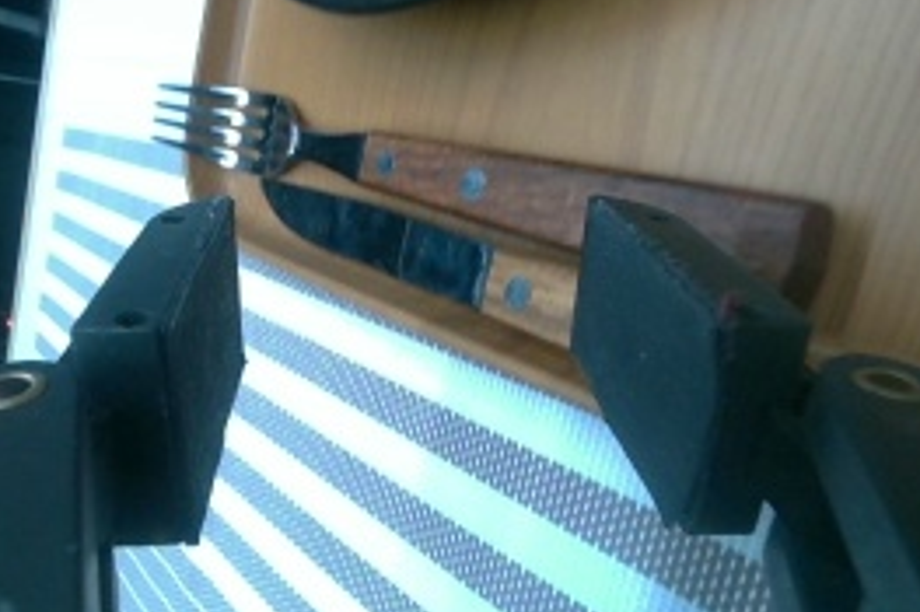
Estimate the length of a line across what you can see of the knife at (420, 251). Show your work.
True size ≈ 1.2 cm
Edges: (409, 281), (431, 226)
Apparent size = √((431 − 409)² + (281 − 226)²) = 59 px
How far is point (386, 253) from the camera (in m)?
0.166
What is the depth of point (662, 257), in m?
0.086
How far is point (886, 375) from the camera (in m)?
0.073
